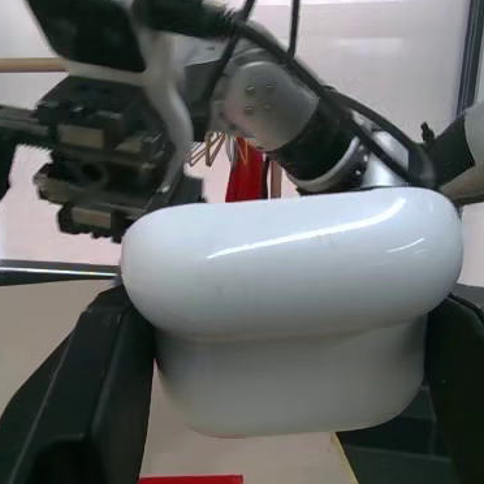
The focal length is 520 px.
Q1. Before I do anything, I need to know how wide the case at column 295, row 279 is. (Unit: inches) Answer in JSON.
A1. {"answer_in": 1.8}

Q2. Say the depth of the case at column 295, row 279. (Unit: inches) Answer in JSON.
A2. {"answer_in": 3.0}

